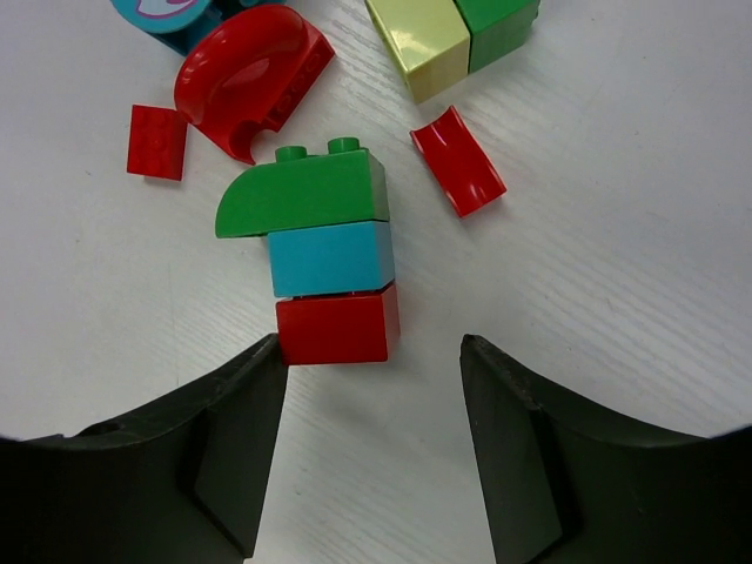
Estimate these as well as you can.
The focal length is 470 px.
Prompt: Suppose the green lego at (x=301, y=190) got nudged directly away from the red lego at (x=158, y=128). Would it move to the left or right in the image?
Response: right

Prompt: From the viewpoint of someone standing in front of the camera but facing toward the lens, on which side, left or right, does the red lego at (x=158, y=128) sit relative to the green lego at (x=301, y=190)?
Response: right

